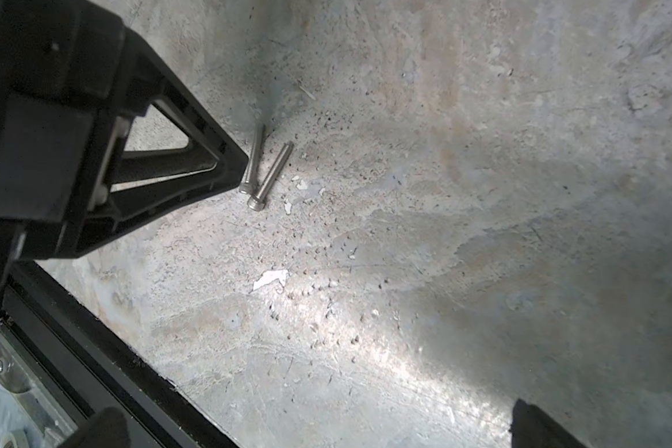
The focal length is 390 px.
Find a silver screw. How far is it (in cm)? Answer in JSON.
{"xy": [259, 195], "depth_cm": 19.9}
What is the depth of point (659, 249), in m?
0.123
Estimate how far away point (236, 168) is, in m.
0.174
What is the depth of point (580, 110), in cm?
13.6
